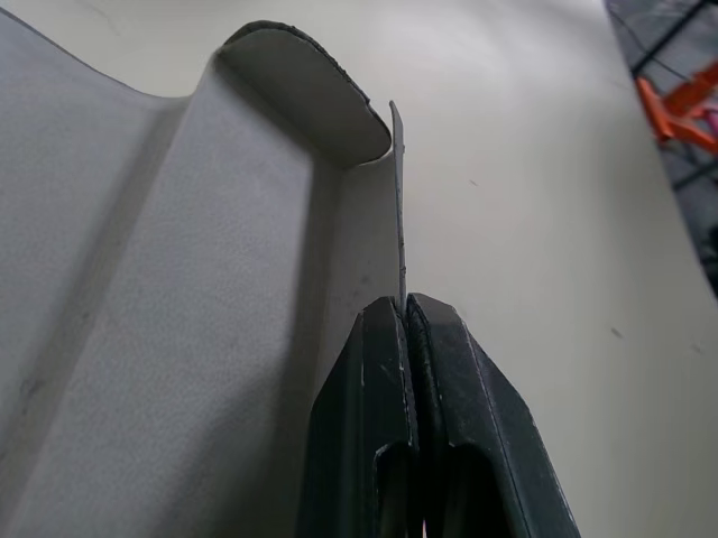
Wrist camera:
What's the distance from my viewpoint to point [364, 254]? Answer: I'd estimate 0.115 m.
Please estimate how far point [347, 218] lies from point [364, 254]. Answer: About 0.019 m, straight-line.
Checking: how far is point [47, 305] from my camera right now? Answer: Around 0.085 m.
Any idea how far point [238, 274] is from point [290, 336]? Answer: The distance is about 0.019 m.
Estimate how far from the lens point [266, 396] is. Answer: That's 0.093 m.
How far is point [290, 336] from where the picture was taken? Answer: I'd estimate 0.105 m.
